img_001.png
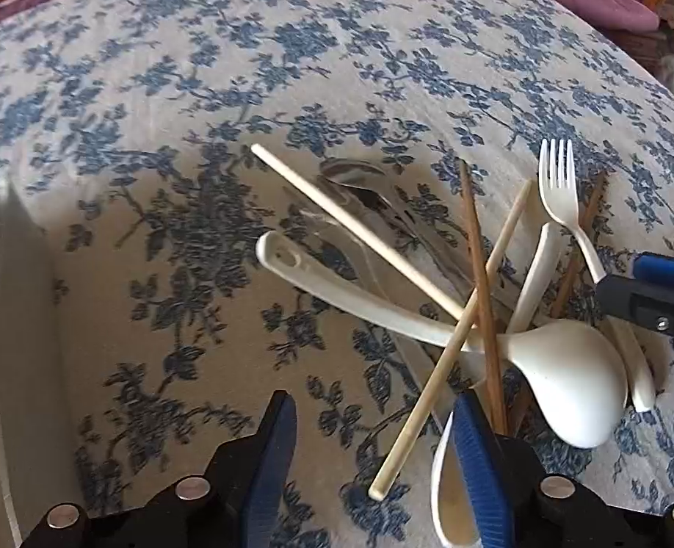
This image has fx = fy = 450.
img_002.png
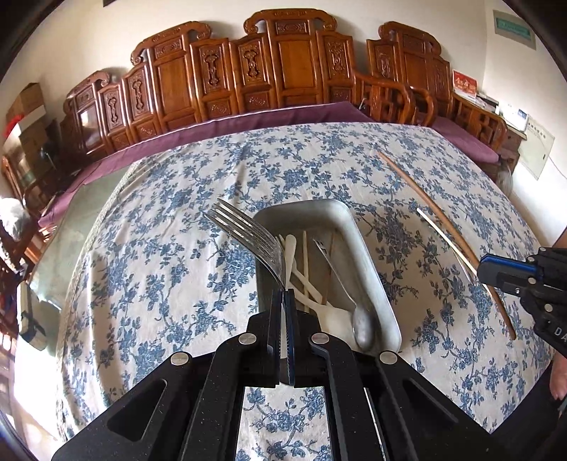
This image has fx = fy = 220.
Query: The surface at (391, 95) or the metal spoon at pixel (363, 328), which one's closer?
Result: the metal spoon at pixel (363, 328)
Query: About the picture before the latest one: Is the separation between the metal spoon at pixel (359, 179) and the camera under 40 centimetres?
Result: yes
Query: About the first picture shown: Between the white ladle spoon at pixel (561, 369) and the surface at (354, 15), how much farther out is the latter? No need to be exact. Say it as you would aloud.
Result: twenty centimetres
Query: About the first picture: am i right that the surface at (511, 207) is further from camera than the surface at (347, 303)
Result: yes
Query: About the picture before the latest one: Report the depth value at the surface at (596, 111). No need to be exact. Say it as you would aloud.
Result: thirty centimetres
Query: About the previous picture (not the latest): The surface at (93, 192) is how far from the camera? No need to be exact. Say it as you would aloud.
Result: twenty-two centimetres
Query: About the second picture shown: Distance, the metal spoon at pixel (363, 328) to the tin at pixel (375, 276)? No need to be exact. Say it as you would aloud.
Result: five centimetres
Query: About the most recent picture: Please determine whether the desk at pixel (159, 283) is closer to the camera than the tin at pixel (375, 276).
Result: no
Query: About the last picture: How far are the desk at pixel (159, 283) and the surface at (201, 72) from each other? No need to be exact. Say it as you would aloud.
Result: one hundred nineteen centimetres
